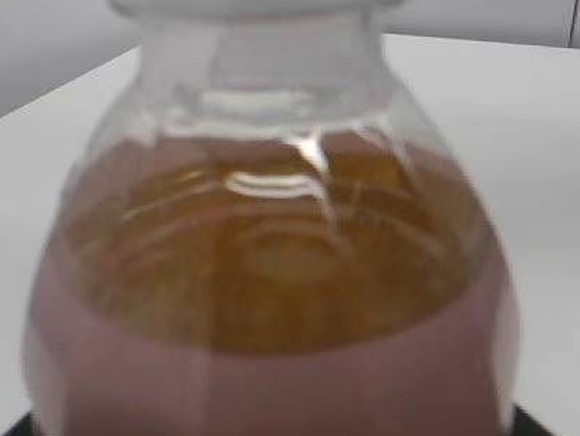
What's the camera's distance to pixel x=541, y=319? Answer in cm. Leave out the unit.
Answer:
32.5
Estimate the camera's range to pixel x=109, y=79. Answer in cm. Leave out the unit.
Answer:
62.6
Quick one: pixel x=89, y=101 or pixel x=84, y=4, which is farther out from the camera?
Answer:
pixel x=84, y=4
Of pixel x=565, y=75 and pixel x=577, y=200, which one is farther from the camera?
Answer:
pixel x=565, y=75
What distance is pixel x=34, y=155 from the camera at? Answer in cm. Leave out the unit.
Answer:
50.3
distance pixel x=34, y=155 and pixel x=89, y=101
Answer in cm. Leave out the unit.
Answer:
10.0
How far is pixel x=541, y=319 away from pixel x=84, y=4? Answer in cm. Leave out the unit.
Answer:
57.5
